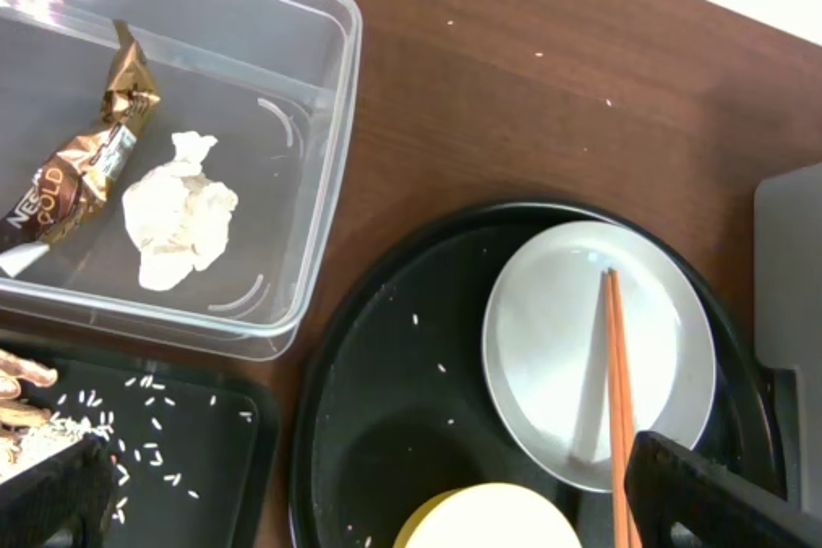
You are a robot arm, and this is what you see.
* **jaw tips to the black tray seen at (x=401, y=435) forward along the gripper's pointing direction (millimetres):** 189
* **the gold wrapper seen at (x=77, y=175) approach depth from the jaw tips (millimetres):** 218
* **lateral correction for the black tray seen at (x=401, y=435):** right
* **lateral gap from the gripper to the gold wrapper seen at (x=77, y=175) (millimetres):** 168 left
